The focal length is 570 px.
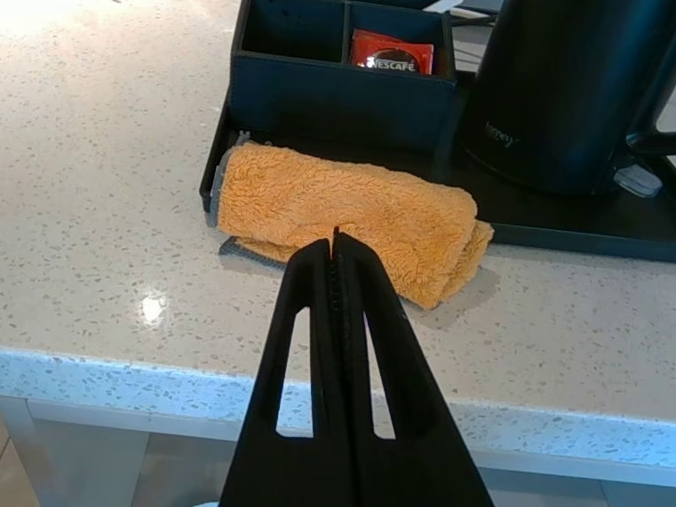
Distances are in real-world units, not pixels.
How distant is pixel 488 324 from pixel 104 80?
1.177 feet

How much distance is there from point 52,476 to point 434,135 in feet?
1.207

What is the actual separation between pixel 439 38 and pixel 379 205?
0.672 feet

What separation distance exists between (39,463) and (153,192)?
192 millimetres

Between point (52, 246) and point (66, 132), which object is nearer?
point (52, 246)

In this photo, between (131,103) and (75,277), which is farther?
(131,103)

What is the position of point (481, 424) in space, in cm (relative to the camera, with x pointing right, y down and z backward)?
(7.2, 8.8, -29.8)

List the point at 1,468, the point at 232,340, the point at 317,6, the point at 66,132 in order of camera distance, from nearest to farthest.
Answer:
the point at 232,340, the point at 66,132, the point at 317,6, the point at 1,468

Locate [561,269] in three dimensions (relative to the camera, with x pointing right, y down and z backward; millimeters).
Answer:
(140, 10, -380)

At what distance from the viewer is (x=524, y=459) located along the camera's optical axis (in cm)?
31.5

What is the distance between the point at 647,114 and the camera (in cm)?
40.8

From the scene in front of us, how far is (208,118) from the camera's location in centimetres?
44.4

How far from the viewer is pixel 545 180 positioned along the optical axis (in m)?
0.425

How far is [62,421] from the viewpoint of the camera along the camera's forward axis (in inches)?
11.84

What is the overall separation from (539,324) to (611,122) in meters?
0.155

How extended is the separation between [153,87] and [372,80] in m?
0.185

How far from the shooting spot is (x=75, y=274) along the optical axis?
0.998ft

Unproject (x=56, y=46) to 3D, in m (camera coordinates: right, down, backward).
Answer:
(-0.251, -0.184, -0.495)

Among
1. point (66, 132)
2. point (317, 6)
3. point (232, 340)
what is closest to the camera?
point (232, 340)

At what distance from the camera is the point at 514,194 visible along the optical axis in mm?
425

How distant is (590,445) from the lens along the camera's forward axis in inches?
12.16

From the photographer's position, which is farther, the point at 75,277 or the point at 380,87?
the point at 380,87

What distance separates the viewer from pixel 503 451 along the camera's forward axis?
12.23 inches
